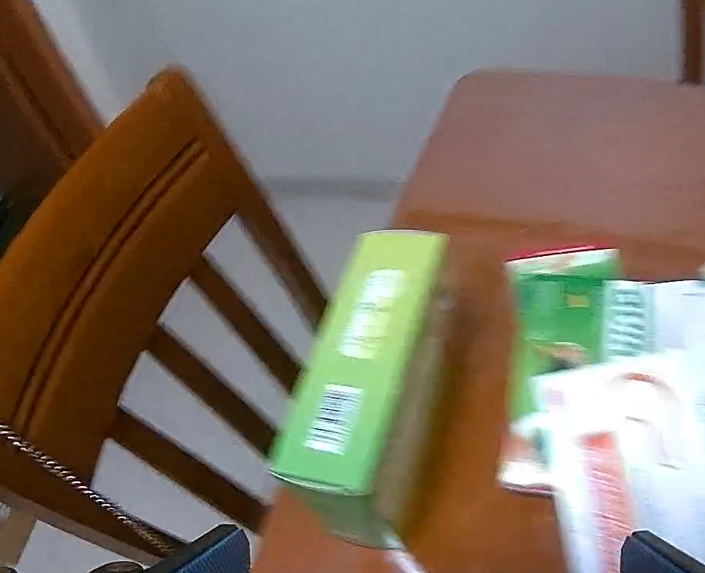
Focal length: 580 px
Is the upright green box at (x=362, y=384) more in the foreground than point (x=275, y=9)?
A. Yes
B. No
A. Yes
